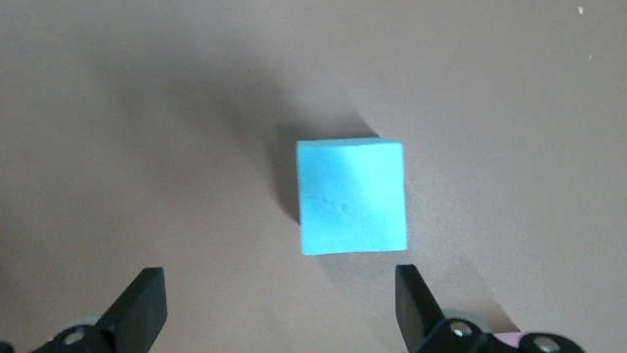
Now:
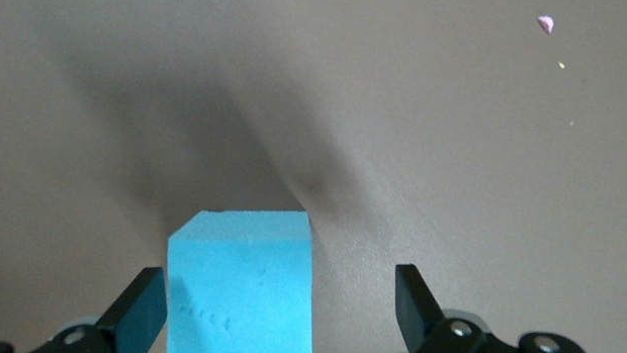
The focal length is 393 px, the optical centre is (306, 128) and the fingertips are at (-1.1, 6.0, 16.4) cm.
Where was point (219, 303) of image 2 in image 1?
[338, 193]
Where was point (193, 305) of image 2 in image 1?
[319, 195]
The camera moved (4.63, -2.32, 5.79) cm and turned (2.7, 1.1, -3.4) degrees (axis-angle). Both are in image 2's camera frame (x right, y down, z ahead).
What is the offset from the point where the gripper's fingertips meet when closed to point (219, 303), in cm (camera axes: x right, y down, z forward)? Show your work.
Match in image 1: (338, 193)
Lens distortion: small
Corrected for the turn = (338, 193) rotated by (-2.7, -1.1, 3.4) degrees = (326, 214)
Parallax in x = 326 - 219 = 107 px
Pixels from centre = 326 - 306 = 20 px
Depth = (focal length * move right - pixels from centre * move ahead) / parallax = (393 * 4.63 - 20 * 5.79) / 107 = (1819.59 - 115.8) / 107 = 1703.79 / 107 = 15.9 cm
Right of the camera = (x - centre x) * depth / focal length = (219 - 306) * 15.9 / 393 = -3.5 cm
Down from the camera = (y - centre y) * depth / focal length = (303 - 128) * 15.9 / 393 = 7.1 cm
Offset = (right, down, depth) - fingertips = (-3.5, 7.1, 15.9) - (-1.1, 6.0, 16.4) = (-2.4, 1.1, -0.5) cm
Is that point where the fingertips would close? maybe
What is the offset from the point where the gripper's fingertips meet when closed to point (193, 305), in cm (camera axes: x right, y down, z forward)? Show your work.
Match in image 1: (319, 195)
Lens distortion: small
Corrected for the turn = (319, 195) rotated by (-2.7, -1.1, 3.4) degrees = (307, 215)
Parallax in x = 307 - 193 = 114 px
Pixels from centre = 307 - 306 = 1 px
Depth = (focal length * move right - pixels from centre * move ahead) / parallax = (393 * 4.63 - 1 * 5.79) / 114 = (1819.59 - 5.79) / 114 = 1813.8 / 114 = 15.9 cm
Right of the camera = (x - centre x) * depth / focal length = (193 - 306) * 15.9 / 393 = -4.6 cm
Down from the camera = (y - centre y) * depth / focal length = (305 - 128) * 15.9 / 393 = 7.2 cm
Offset = (right, down, depth) - fingertips = (-4.6, 7.2, 15.9) - (-1.1, 6.0, 16.4) = (-3.5, 1.2, -0.5) cm
Is that point where the fingertips would close? maybe
